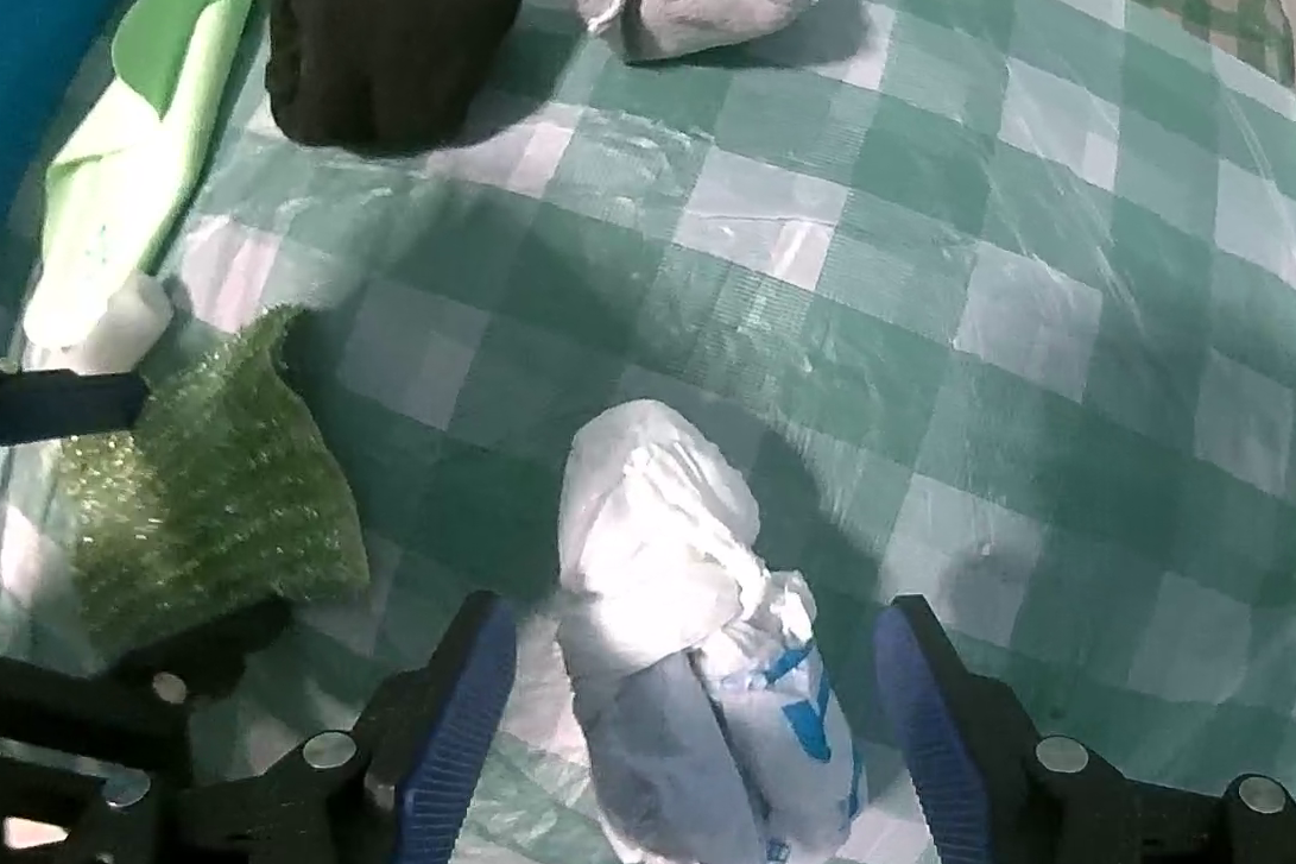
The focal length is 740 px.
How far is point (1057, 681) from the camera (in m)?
0.15
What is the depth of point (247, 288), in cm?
17.5
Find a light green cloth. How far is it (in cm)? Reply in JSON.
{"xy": [126, 172], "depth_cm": 18.1}
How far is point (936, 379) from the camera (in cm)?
16.0
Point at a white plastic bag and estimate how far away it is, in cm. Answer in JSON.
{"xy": [726, 768], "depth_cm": 11.2}
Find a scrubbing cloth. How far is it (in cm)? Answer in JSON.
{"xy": [219, 505], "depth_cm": 15.3}
